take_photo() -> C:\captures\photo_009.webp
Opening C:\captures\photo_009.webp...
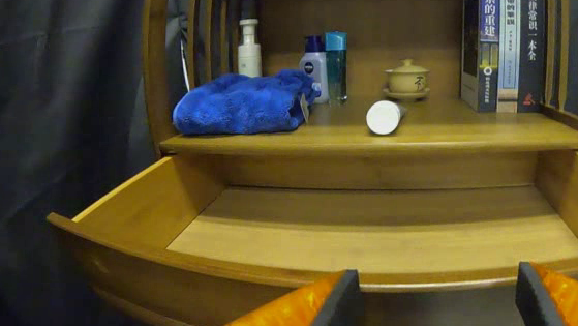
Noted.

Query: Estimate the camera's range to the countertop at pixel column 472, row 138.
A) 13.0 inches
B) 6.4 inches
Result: A
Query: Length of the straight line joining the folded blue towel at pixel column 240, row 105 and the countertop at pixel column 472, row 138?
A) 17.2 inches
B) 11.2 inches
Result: B
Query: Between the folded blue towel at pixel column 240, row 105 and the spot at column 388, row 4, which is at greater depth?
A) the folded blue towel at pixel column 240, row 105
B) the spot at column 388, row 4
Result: B
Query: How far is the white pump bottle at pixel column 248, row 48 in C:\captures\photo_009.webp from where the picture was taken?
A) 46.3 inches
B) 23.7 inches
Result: B
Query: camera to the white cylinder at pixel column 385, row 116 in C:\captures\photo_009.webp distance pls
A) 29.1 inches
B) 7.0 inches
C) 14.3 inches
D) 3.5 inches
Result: C
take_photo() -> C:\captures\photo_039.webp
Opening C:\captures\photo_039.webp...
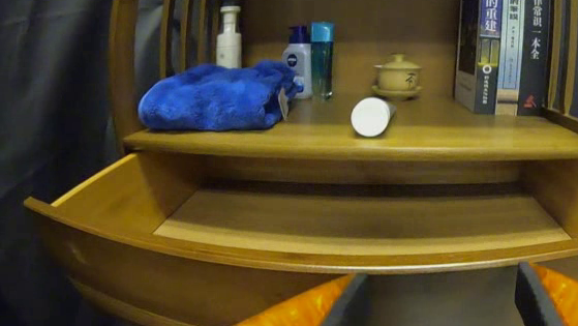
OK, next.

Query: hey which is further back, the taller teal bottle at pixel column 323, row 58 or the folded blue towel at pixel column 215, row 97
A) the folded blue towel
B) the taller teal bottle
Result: B
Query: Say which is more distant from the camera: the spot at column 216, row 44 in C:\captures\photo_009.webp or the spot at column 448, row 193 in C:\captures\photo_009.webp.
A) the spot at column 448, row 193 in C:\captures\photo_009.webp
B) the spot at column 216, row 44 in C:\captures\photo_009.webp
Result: B
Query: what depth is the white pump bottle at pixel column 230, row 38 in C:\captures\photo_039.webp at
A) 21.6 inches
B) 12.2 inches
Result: A
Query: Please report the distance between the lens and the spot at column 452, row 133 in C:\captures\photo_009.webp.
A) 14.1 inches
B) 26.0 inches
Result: A
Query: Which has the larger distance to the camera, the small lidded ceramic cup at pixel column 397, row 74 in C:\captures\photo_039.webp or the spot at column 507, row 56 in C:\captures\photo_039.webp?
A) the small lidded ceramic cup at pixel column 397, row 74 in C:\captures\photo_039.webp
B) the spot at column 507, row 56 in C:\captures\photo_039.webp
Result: A
